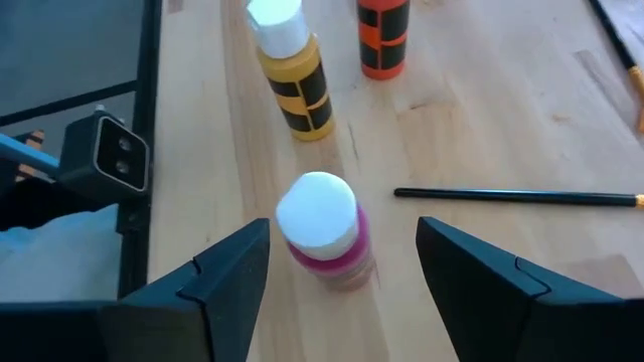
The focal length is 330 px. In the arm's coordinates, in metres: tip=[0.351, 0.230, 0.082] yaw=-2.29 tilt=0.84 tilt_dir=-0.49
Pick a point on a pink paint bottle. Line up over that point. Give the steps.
Pink paint bottle: at (318, 211)
Going straight down, the gripper lands at: (351, 234)
Offset right in the picture: about -0.010 m
Offset up in the picture: about 0.006 m
Picture right, in the arm's axes = (cos(yaw), sin(yaw)) = (cos(-2.29), sin(-2.29)) = (-0.659, -0.752)
Picture up, in the arm's axes = (-sin(yaw), cos(yaw)) = (0.752, -0.659)
Move = offset right * picture right + offset up * picture up = -0.010 * (-0.659, -0.752) + 0.006 * (0.752, -0.659) = (0.011, 0.004) m
Goal = tip + move = (0.351, 0.230) + (0.011, 0.004) = (0.362, 0.234) m
Distance to move = sqrt(0.011^2 + 0.004^2) = 0.012 m
Lined up before moving (within 0.02 m)? 0.012 < 0.02, so yes
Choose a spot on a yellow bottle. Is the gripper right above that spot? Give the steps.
Yellow bottle: at (287, 49)
Going straight down, the gripper lands at: (351, 234)
Offset right in the picture: about -0.030 m
Offset up in the picture: about 0.096 m
Picture right, in the arm's axes = (cos(yaw), sin(yaw)) = (cos(-2.29), sin(-2.29)) = (-0.659, -0.752)
Picture up, in the arm's axes = (-sin(yaw), cos(yaw)) = (0.752, -0.659)
Move = offset right * picture right + offset up * picture up = -0.030 * (-0.659, -0.752) + 0.096 * (0.752, -0.659) = (0.092, -0.041) m
Goal = tip + move = (0.351, 0.230) + (0.092, -0.041) = (0.443, 0.189) m
Distance to move = sqrt(0.092^2 + (-0.041)^2) = 0.101 m
Lined up (within 0.02 m)? 0.101 >= 0.02, so no
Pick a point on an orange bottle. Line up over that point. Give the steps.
Orange bottle: at (387, 53)
Going straight down, the gripper lands at: (351, 234)
Offset right in the picture: about 0.020 m
Offset up in the picture: about 0.143 m
Picture right, in the arm's axes = (cos(yaw), sin(yaw)) = (cos(-2.29), sin(-2.29)) = (-0.659, -0.752)
Picture up, in the arm's axes = (-sin(yaw), cos(yaw)) = (0.752, -0.659)
Move = offset right * picture right + offset up * picture up = 0.020 * (-0.659, -0.752) + 0.143 * (0.752, -0.659) = (0.094, -0.109) m
Goal = tip + move = (0.351, 0.230) + (0.094, -0.109) = (0.445, 0.121) m
Distance to move = sqrt(0.094^2 + (-0.109)^2) = 0.144 m
Lined up before moving (within 0.02 m)? 0.144 >= 0.02, so no
